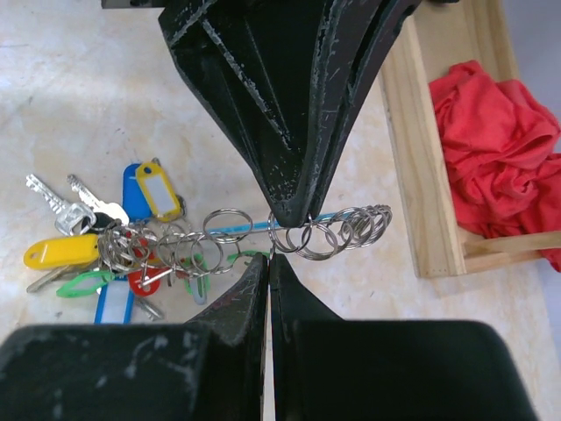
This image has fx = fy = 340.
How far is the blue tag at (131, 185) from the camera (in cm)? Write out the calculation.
True span ≈ 4.1 cm
Edges: (127, 167), (139, 219)
Apparent span = sqrt((139 - 127)^2 + (219 - 167)^2) = 53 px
Depth = focal length * true span / apparent span = 340 * 4.1 / 53 = 26.3 cm
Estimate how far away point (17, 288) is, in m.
0.217
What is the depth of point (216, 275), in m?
0.281
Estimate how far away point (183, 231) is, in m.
0.271
